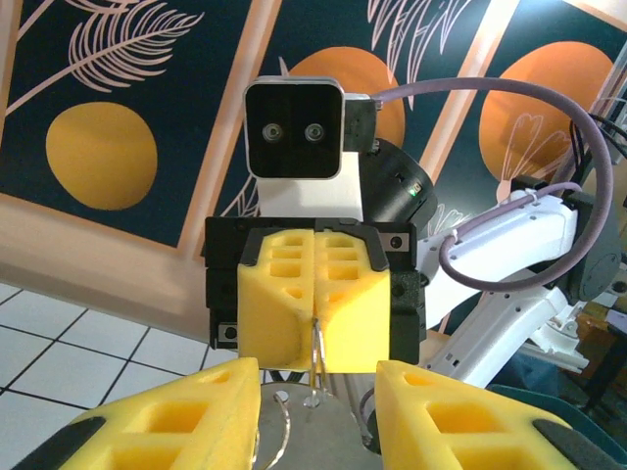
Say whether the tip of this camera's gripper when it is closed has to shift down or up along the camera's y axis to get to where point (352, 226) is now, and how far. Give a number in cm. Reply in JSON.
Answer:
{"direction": "up", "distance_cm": 3.9}

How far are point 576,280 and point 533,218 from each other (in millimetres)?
87

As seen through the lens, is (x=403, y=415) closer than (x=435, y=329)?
Yes

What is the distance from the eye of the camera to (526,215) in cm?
35.3

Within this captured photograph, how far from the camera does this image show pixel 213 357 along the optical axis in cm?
62.3

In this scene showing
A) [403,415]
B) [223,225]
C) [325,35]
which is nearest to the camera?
[403,415]

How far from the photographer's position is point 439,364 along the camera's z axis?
0.43m

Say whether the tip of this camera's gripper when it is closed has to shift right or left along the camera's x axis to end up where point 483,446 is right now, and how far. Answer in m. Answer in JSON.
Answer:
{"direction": "right", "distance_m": 0.025}

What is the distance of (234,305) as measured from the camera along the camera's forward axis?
0.18 metres

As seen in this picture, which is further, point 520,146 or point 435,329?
point 435,329

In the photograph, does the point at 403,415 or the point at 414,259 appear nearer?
the point at 403,415

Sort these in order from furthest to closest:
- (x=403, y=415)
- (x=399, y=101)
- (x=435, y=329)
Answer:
(x=435, y=329), (x=399, y=101), (x=403, y=415)

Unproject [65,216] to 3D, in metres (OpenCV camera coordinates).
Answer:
(-0.423, -0.035, 0.659)

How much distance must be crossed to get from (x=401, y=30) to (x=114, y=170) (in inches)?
20.56

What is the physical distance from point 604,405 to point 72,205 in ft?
12.85

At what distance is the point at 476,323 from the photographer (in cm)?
42.7

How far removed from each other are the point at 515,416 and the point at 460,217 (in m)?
0.70

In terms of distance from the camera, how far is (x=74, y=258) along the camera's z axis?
26.74 inches

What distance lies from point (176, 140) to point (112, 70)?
0.458 ft

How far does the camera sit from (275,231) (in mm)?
156

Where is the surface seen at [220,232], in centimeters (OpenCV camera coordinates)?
(-4.1, -0.2, 17.7)

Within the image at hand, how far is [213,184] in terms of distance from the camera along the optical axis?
66.6 cm

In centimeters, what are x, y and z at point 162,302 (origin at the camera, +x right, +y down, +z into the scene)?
(-27.7, 12.0, 71.6)

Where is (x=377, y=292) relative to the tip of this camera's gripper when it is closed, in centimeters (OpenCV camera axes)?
(1.9, -1.7, 2.4)

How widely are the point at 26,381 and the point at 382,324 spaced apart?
0.51 m

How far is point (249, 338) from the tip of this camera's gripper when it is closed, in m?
0.03

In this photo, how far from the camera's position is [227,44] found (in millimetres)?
601
